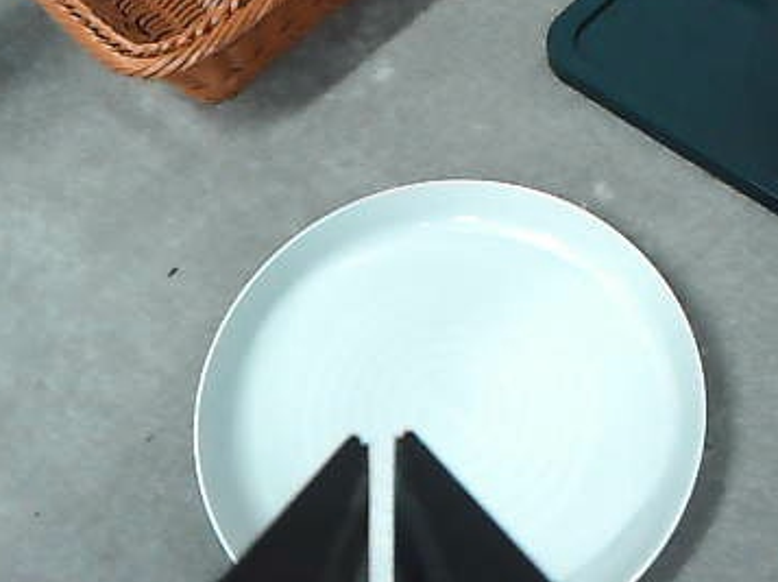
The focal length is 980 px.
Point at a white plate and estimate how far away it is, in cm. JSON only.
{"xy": [482, 319], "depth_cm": 38.6}
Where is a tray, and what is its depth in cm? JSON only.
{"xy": [687, 38], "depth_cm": 44.0}
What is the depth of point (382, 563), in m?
0.34
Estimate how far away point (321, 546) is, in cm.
9.2
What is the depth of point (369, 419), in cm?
37.4
